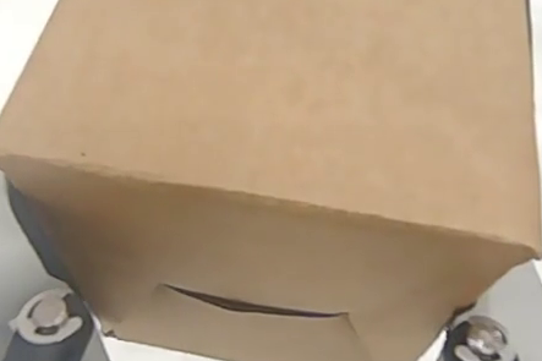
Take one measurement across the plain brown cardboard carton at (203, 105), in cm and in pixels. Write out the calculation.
True size ≈ 8.1 cm
Edge pixels: (19, 74), (539, 164)
Size in the image = √((539 - 19)² + (164 - 74)²) = 528 px
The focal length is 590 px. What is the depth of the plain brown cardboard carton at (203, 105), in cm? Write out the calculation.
Distance = focal length · true size / size in the image = 590 · 8.1 / 528 = 9.1 cm
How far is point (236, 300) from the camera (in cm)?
10.8
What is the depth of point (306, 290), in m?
0.101
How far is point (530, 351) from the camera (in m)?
0.097
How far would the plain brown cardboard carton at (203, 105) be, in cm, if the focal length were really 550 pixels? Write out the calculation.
Distance = focal length · true size / size in the image = 550 · 8.1 / 528 = 8.4 cm
